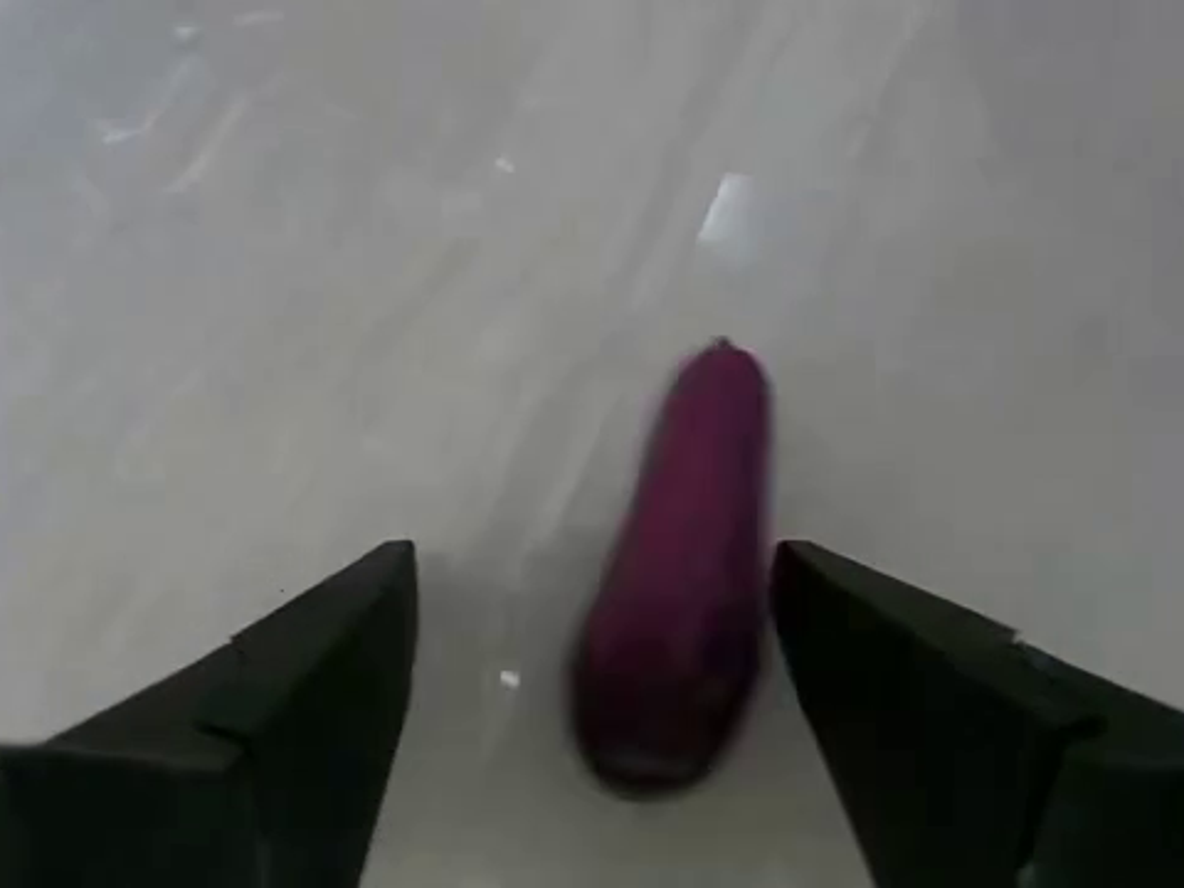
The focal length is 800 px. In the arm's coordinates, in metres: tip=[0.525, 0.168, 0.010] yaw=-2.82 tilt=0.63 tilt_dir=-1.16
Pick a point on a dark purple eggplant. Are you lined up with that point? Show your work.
Dark purple eggplant: pixel (682, 580)
Spot straight below the gripper: (601, 591)
Offset right in the picture ≈ 0.010 m
Offset up in the picture ≈ 0.001 m
Picture right, in the arm's axes = (cos(yaw), sin(yaw)) = (cos(-2.82), sin(-2.82)) = (-0.949, -0.316)
Picture up, in the arm's axes = (-sin(yaw), cos(yaw)) = (0.316, -0.949)
Move = offset right × picture right + offset up × picture up = 0.010 × (-0.949, -0.316) + 0.001 × (0.316, -0.949) = (-0.009, -0.004) m
Goal = tip + move = (0.525, 0.168) + (-0.009, -0.004) = (0.516, 0.164) m
Distance to move = √((-0.009)² + (-0.004)²) = 0.010 m
Lined up (within 0.02 m)? 0.010 < 0.02, so yes
